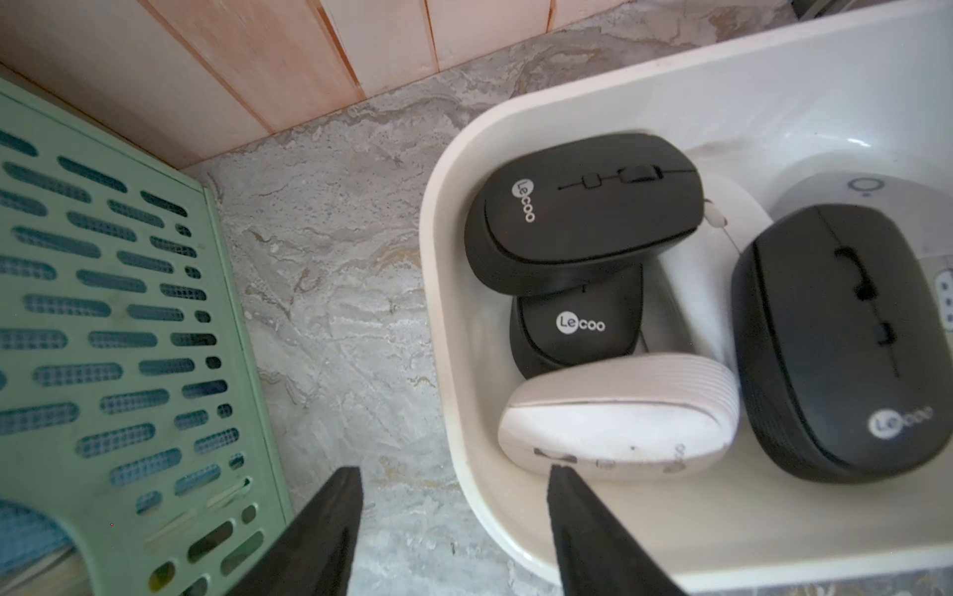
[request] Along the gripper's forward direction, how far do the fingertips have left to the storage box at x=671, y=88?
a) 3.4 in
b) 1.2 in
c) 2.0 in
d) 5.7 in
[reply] a)
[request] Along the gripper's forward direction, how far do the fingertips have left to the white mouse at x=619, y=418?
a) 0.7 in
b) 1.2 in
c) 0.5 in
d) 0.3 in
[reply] b)
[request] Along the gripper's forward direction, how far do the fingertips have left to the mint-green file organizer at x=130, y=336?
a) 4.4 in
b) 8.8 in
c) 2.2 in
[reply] c)
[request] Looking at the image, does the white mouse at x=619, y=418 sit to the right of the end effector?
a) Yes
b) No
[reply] a)
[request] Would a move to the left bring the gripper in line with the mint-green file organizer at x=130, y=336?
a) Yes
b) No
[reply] a)
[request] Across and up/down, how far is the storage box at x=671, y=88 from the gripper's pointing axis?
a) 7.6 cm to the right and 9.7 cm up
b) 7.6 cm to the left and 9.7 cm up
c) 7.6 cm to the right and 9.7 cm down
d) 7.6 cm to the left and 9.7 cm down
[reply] a)
